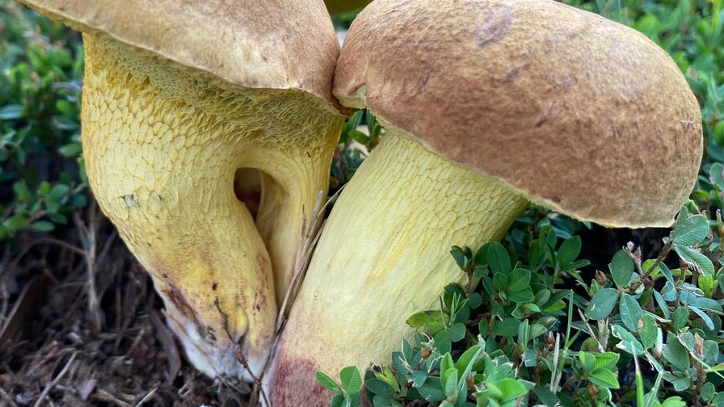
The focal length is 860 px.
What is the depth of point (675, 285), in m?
0.213
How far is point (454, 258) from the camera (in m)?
0.221
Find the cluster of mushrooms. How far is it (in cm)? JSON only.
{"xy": [285, 94], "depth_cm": 20.5}
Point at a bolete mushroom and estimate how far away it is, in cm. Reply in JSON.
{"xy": [170, 65], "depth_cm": 19.5}
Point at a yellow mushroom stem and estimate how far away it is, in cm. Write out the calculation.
Pixel: (195, 199)
Endpoints: (136, 48), (264, 362)
Size in pixels = sqrt((264 - 136)^2 + (362 - 48)^2) = 339 px
Actual size: about 9.3 cm
Distance from the camera = focal length * actual size / size in pixels = 860 * 9.3 / 339 = 23.6 cm
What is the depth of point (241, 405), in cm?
25.3
